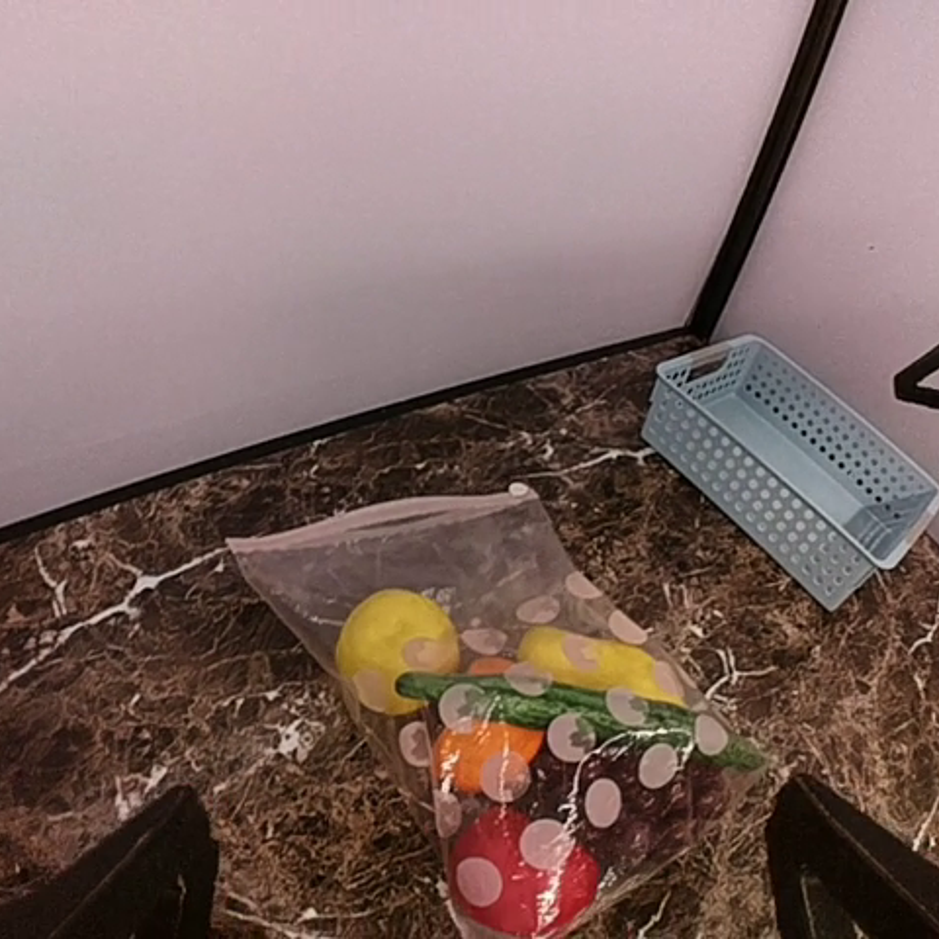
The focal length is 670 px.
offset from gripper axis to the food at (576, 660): Right by 0.053 metres; down by 0.165 metres.
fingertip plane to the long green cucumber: 0.188 metres.
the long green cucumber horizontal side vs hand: Right.
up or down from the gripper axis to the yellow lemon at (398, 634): Down.
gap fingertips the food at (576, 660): 0.294 metres.
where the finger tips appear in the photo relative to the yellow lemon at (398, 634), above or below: Below.
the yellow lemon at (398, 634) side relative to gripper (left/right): Left.
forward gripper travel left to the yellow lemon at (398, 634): 0.247 metres.
